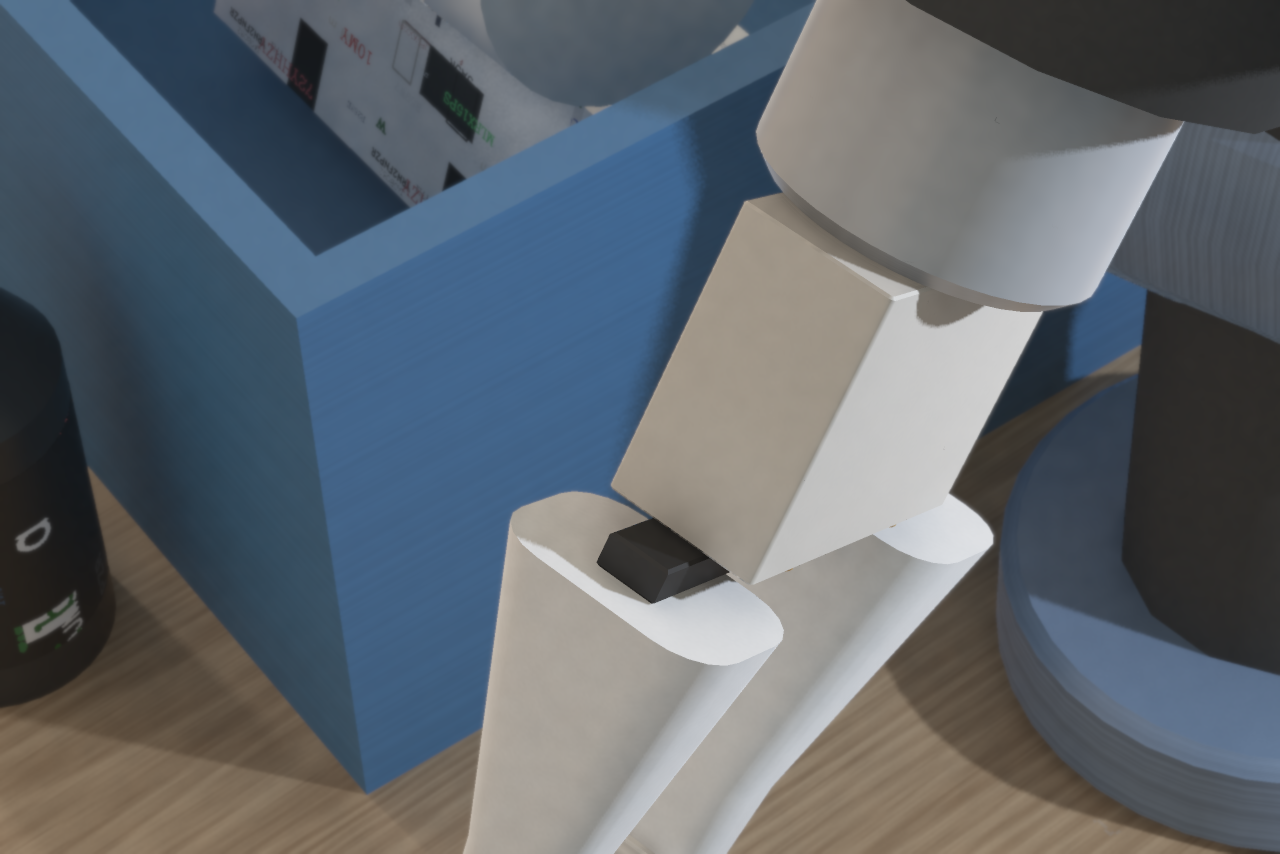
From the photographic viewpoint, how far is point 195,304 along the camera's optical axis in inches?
32.39

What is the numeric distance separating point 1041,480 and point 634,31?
15.6 centimetres

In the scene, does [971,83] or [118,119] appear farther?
[118,119]

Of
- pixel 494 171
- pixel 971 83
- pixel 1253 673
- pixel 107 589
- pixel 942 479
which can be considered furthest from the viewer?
pixel 107 589

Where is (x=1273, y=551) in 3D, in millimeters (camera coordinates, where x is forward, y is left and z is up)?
(833, -148, -29)

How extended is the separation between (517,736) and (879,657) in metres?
0.078

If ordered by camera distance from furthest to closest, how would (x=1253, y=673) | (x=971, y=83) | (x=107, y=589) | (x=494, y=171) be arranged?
(x=107, y=589), (x=1253, y=673), (x=494, y=171), (x=971, y=83)

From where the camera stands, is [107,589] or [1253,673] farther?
[107,589]

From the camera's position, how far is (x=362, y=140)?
3.317 feet

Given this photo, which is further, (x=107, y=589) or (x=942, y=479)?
(x=107, y=589)

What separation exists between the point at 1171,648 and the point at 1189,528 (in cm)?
3.9

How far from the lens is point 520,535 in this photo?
0.512m

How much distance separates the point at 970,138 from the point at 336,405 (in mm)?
324

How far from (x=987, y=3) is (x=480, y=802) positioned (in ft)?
0.483

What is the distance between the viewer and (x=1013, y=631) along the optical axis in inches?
35.01

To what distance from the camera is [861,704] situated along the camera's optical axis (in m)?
0.906

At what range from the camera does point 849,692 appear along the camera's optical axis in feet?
1.907

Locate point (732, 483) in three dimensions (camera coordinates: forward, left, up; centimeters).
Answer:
(51.3, -1.3, -0.8)

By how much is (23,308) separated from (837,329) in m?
0.408

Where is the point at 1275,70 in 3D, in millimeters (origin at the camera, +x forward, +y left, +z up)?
(483, -86, 48)

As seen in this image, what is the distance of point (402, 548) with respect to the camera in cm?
84.0

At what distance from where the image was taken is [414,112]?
3.241 feet

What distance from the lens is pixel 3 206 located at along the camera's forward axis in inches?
36.25
